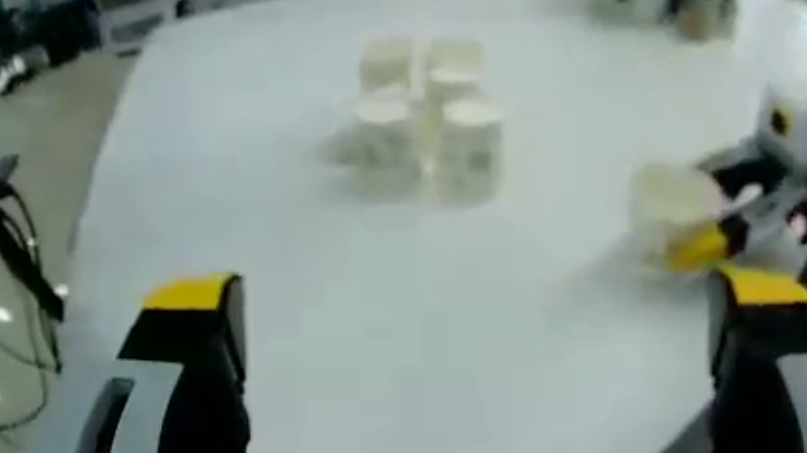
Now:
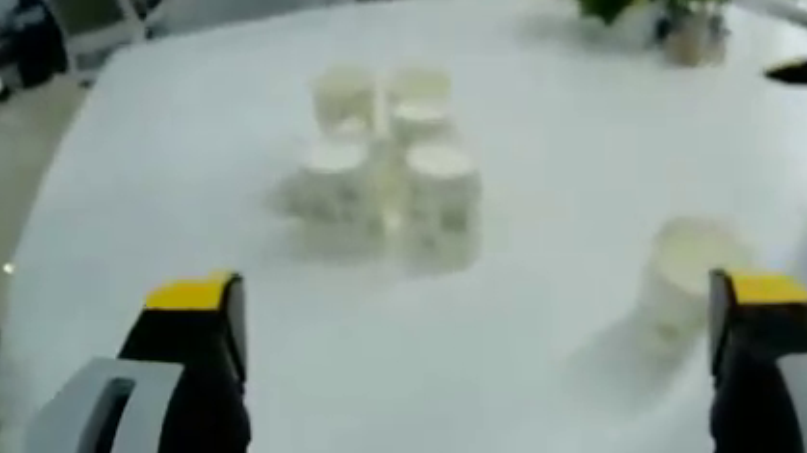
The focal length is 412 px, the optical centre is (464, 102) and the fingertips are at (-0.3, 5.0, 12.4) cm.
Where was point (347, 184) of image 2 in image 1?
[396, 133]
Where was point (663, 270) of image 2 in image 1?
[655, 207]
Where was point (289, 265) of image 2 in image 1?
[340, 206]
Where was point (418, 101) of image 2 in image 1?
[451, 66]
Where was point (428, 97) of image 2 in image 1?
[461, 63]
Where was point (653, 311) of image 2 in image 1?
[645, 240]
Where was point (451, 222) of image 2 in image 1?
[477, 163]
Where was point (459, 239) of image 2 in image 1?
[483, 176]
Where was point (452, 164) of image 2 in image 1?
[480, 114]
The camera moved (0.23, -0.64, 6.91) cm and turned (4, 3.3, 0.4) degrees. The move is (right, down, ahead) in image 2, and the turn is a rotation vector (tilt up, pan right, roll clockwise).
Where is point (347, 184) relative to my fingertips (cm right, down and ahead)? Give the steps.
In image 1: (396, 133)
Lens distortion: too large to triangulate
Depth ≈ 27.1 cm
Right of the camera ≈ -8.0 cm
Down from the camera ≈ 5.6 cm
From the fingertips = (right, down, depth) − fingertips = (-8.0, 5.6, 27.1) − (-0.3, 5.0, 12.4) = (-7.7, 0.6, 14.7) cm
Is that point where the fingertips would close? no
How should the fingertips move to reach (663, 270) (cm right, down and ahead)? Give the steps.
In image 1: (655, 207)
Lens distortion: too large to triangulate
Depth ≈ 19.7 cm
Right of the camera ≈ 11.1 cm
Down from the camera ≈ 9.4 cm
From the fingertips = (right, down, depth) − fingertips = (11.1, 9.4, 19.7) − (-0.3, 5.0, 12.4) = (11.4, 4.4, 7.3) cm
Is that point where the fingertips would close? no
